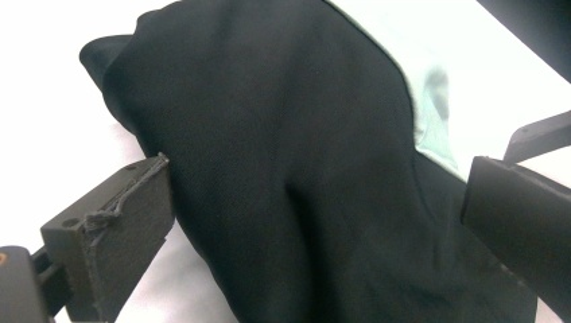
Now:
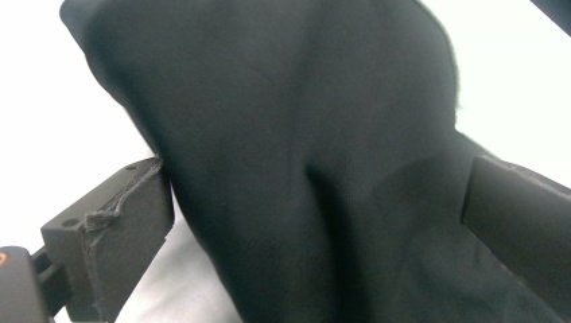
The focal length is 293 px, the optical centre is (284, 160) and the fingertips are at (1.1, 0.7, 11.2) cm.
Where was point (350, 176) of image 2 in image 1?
[321, 193]
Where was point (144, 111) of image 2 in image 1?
[151, 141]
